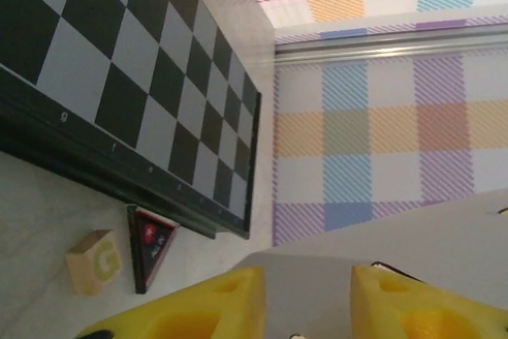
The breadth of the small wooden block is about 3 centimetres.
The black-and-white chessboard located at column 116, row 62 lies at a distance from the small wooden block located at column 94, row 262 of about 12 centimetres.
The small wooden block lies at roughly 25 centimetres from the camera.
